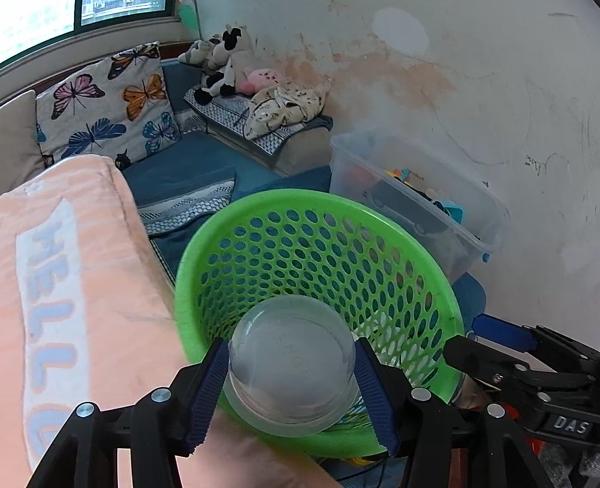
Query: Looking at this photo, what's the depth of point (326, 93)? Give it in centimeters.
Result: Estimated at 90.2 cm.
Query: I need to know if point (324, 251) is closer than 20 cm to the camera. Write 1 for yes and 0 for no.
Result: 0
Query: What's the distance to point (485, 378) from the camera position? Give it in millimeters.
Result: The camera is 103 mm from point (485, 378).
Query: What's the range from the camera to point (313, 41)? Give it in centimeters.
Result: The depth is 81.1 cm.
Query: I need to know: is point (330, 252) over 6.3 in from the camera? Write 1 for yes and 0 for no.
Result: 1
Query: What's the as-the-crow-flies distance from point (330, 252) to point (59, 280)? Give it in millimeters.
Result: Approximately 322 mm.
